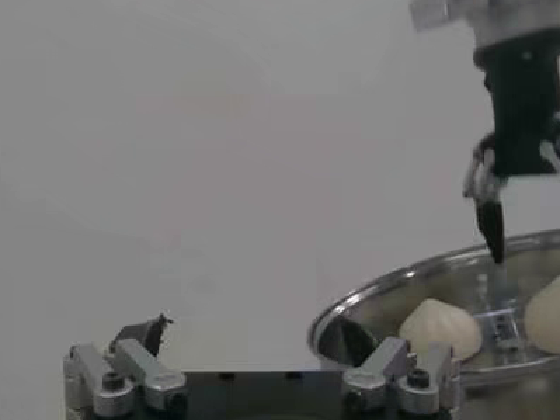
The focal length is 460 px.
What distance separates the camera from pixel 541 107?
379 millimetres

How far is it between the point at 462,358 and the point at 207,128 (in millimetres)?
410

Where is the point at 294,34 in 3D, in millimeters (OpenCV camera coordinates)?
(17, -243, 651)

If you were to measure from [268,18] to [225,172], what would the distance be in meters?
0.22

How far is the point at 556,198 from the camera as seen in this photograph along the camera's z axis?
2.513 feet

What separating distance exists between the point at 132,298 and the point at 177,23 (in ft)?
1.24

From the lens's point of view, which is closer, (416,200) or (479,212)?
(479,212)

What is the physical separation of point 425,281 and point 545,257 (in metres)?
0.11

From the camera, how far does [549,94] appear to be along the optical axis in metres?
0.38

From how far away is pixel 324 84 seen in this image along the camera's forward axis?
664 millimetres

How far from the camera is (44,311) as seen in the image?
57.8cm

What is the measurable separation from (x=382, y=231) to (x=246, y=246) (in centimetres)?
20.1

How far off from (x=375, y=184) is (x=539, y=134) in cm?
31.0

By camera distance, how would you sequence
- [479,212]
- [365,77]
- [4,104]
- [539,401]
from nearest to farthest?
[539,401] < [479,212] < [4,104] < [365,77]

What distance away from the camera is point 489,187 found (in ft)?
1.38

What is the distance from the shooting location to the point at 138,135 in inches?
23.86

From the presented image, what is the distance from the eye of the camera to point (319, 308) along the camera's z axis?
673mm

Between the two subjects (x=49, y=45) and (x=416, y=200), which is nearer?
(x=49, y=45)

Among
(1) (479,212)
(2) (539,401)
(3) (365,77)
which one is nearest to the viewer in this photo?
(2) (539,401)

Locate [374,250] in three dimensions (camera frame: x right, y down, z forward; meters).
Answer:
(0.134, 0.059, 0.689)

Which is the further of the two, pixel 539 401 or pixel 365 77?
pixel 365 77

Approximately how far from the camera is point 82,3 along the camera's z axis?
0.59 meters

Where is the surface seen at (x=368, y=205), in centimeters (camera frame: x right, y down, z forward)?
(12.5, -0.6, 68.4)
